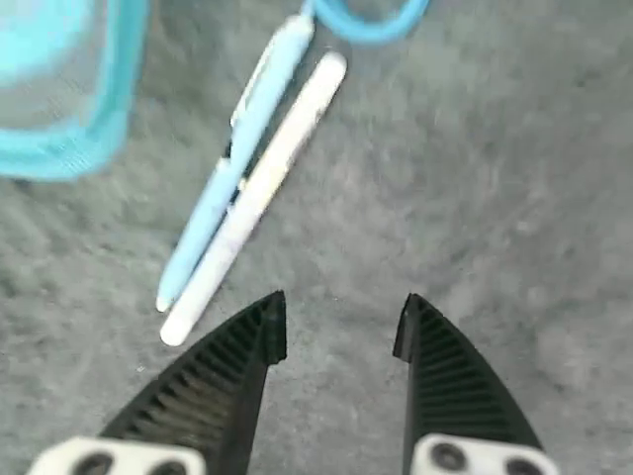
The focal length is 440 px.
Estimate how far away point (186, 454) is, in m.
0.072
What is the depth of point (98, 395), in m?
0.210
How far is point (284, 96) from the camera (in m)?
0.183
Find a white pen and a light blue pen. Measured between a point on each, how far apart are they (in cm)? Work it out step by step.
White pen: at (319, 89), depth ≈ 17.5 cm
Light blue pen: at (284, 51), depth ≈ 17.2 cm
Gap in the image plane ≈ 1.9 cm
Depth gap = 17.5 - 17.2 = 0.3 cm
Distance = sqrt(gap in the image plane^2 + depth gap^2) = sqrt(1.9^2 + 0.3^2) = 1.9 cm
